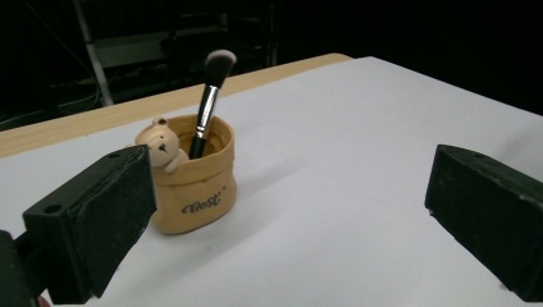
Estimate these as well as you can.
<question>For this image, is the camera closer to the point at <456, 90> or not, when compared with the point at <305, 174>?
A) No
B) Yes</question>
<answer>A</answer>
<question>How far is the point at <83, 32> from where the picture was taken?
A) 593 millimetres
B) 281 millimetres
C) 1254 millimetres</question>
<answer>C</answer>
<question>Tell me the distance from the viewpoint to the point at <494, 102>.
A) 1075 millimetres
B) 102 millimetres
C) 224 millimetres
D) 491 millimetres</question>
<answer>D</answer>
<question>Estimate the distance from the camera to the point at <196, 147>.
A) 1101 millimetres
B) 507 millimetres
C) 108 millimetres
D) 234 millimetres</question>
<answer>D</answer>
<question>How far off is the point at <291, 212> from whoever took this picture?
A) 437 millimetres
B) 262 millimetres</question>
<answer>B</answer>
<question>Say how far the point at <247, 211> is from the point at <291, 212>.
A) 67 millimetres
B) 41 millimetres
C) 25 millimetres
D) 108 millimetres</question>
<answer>B</answer>
